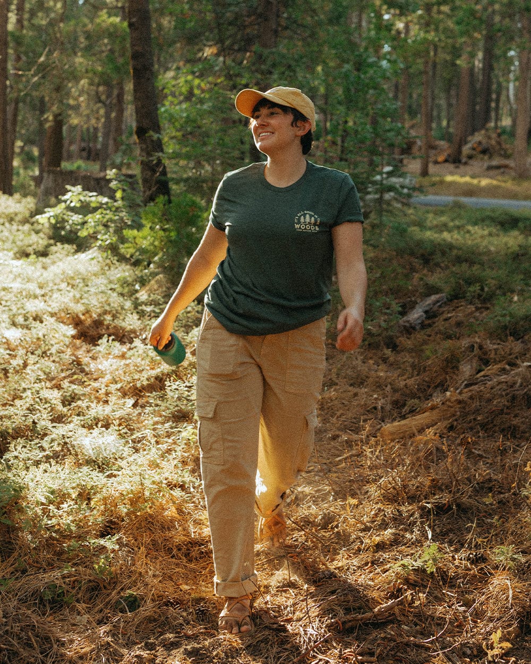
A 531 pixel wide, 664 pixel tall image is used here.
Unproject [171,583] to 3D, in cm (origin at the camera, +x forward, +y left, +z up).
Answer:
(335, 46, -122)

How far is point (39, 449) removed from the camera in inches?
172

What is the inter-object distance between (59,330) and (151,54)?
6290 mm

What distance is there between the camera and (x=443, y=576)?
3.36m

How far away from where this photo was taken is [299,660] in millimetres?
2842

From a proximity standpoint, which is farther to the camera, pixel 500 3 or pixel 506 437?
pixel 500 3

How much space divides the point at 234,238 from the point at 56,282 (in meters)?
6.05

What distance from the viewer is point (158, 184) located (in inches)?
427

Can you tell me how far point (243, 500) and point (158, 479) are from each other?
0.99 metres

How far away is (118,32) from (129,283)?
14.2 metres

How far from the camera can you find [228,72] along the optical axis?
36.3 ft

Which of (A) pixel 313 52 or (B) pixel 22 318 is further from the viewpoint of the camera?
(A) pixel 313 52

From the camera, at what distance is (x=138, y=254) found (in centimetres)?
931

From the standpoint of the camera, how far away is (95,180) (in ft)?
49.0

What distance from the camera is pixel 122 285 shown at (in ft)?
28.6

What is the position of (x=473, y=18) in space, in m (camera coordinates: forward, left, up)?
(22.56, -6.80, 10.26)

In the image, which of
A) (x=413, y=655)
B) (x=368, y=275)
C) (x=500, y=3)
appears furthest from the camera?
(x=500, y=3)

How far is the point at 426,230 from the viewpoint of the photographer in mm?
12375

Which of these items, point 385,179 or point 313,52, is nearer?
point 385,179

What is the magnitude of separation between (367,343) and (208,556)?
3939 millimetres

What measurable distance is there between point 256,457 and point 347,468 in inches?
62.2

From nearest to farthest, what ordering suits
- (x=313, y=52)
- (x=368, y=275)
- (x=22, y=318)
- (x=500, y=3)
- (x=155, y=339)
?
(x=155, y=339) < (x=22, y=318) < (x=368, y=275) < (x=313, y=52) < (x=500, y=3)

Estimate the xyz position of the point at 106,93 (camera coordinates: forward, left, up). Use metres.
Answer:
(31.19, 7.17, 10.77)
